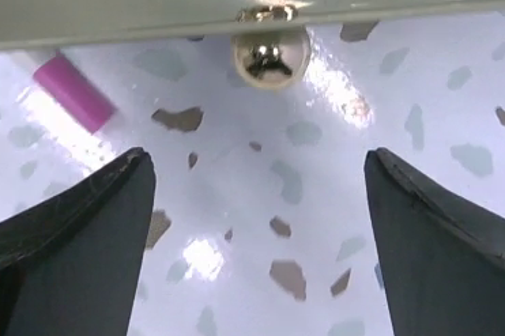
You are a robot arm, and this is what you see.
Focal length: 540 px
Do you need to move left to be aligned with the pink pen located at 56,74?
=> Yes.
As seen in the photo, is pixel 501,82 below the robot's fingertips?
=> No.
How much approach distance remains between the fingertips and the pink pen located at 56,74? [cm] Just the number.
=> 5
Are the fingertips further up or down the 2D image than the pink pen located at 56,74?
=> Down.
